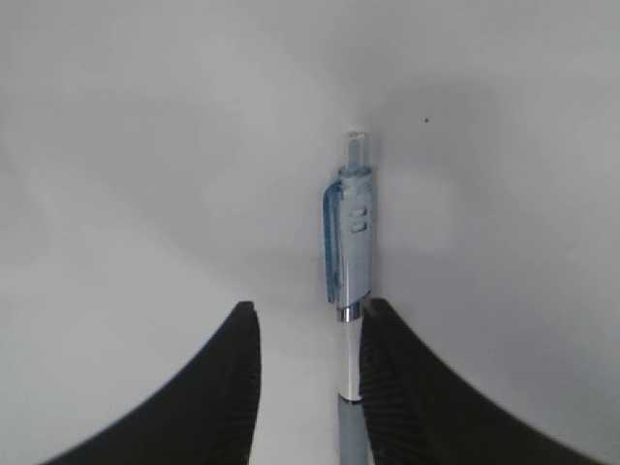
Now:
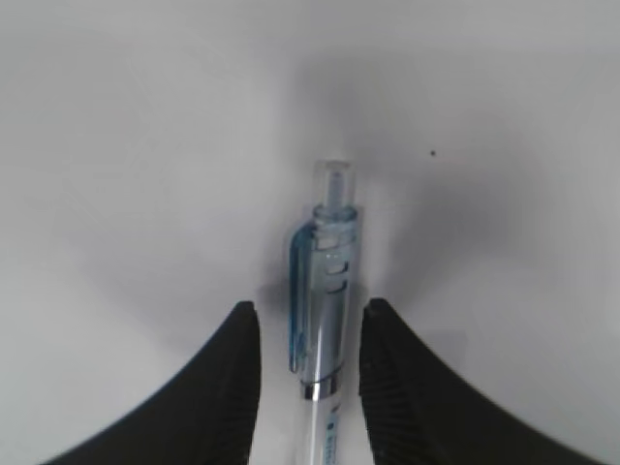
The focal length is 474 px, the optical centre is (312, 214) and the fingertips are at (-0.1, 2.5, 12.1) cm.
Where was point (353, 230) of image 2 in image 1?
[369, 182]
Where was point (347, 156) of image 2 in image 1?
[363, 127]
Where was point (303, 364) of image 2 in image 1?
[338, 295]
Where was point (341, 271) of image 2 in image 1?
[362, 215]
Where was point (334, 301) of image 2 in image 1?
[358, 239]
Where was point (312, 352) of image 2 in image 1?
[343, 283]
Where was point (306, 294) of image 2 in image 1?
[337, 237]
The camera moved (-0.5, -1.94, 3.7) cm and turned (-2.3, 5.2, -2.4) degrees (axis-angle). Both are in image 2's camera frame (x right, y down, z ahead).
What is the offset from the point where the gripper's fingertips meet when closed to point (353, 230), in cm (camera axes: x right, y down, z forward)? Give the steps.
Match in image 1: (369, 182)
Lens distortion: small
With the camera's turn undone = (369, 182) rotated by (2.3, -5.2, 2.4) degrees = (328, 165)
Disparity in y = 165 - 230 = -65 px
Pixels from centre = 165 - 214 = -49 px
Depth = (focal length * move down - pixels from centre * move ahead) / disparity = (474 * (-1.94) - (-49) * 3.7) / (-65) = (-919.56 - (-181.3)) / (-65) = -738.26 / (-65) = 11.4 cm
Right of the camera = (x - centre x) * depth / focal length = (353 - 312) * 11.4 / 474 = 1.0 cm
Down from the camera = (y - centre y) * depth / focal length = (230 - 214) * 11.4 / 474 = 0.4 cm
From the fingertips = (right, down, depth) - fingertips = (1.0, 0.4, 11.4) - (-0.1, 2.5, 12.1) = (1.1, -2.1, -0.7) cm
If I closed now, would that point be between the fingertips? no
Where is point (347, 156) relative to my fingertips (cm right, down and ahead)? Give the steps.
Match in image 1: (363, 127)
Lens distortion: small
With the camera's turn undone = (363, 127) rotated by (2.3, -5.2, 2.4) degrees = (324, 109)
Disparity in y = 109 - 156 = -47 px
Pixels from centre = 109 - 214 = -105 px
Depth = (focal length * move down - pixels from centre * move ahead) / disparity = (474 * (-1.94) - (-105) * 3.7) / (-47) = (-919.56 - (-388.5)) / (-47) = -531.06 / (-47) = 11.3 cm
Right of the camera = (x - centre x) * depth / focal length = (347 - 312) * 11.3 / 474 = 0.8 cm
Down from the camera = (y - centre y) * depth / focal length = (156 - 214) * 11.3 / 474 = -1.4 cm
From the fingertips = (right, down, depth) - fingertips = (0.8, -1.4, 11.3) - (-0.1, 2.5, 12.1) = (0.9, -3.9, -0.8) cm
If I closed now, would that point be between the fingertips? no
